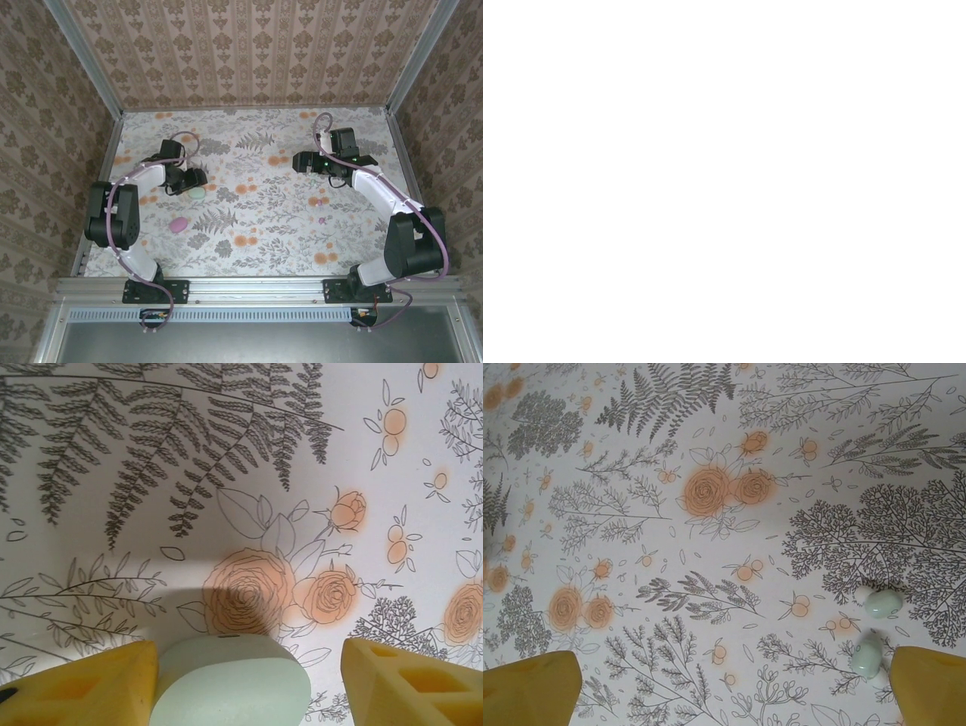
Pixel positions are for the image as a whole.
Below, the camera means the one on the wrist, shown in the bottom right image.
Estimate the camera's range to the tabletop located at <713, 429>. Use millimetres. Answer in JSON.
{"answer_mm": 276}
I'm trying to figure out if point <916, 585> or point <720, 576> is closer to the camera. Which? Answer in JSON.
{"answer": "point <916, 585>"}
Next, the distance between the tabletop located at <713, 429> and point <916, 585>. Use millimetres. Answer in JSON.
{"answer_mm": 198}
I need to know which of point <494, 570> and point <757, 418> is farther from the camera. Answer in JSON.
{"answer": "point <494, 570>"}
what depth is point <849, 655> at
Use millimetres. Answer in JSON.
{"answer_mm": 199}
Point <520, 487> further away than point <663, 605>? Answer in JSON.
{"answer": true}
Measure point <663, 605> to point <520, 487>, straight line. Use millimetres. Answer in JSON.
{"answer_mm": 239}
